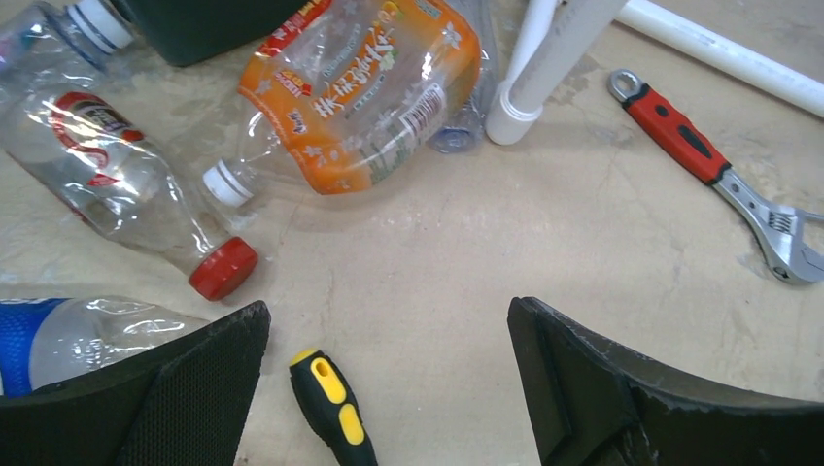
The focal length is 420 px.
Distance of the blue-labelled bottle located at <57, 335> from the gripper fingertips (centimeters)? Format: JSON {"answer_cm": 18}
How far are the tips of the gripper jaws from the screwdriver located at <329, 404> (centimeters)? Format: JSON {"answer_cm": 13}
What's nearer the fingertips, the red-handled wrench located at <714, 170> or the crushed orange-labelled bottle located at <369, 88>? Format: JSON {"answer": "crushed orange-labelled bottle"}
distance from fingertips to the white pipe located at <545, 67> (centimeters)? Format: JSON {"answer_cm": 20}
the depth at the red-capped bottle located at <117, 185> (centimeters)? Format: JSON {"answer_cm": 24}
